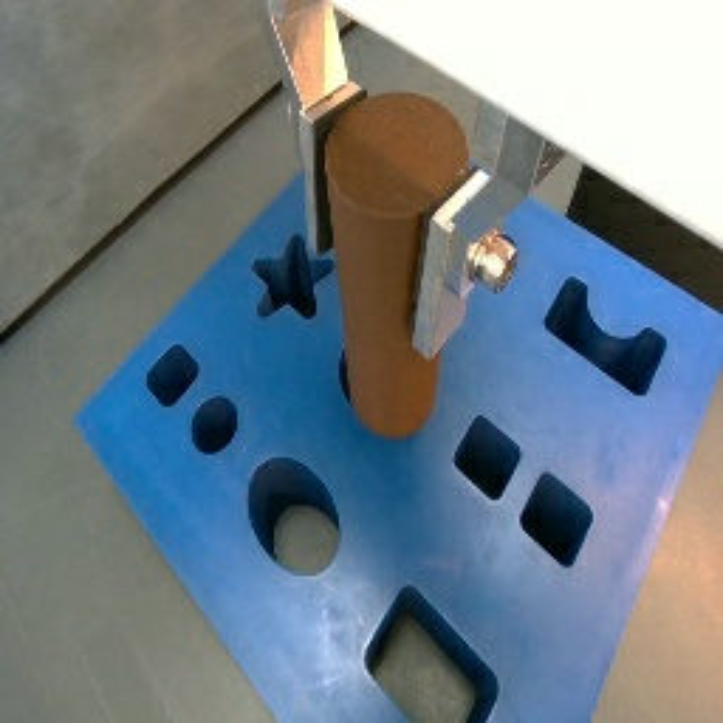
### What depth does the camera see the spot at pixel 241,419 at?
I'd estimate 8.1 inches.

### Which of these is closer to the viewer: the spot at pixel 639,532 or the spot at pixel 456,309?
The spot at pixel 456,309 is the nearer one.

### How far do you reckon the spot at pixel 297,286 is from the spot at pixel 552,238?
I'd say 5.7 inches.

### What distance separates the spot at pixel 707,478 from the camera?
8.9 inches from the camera.

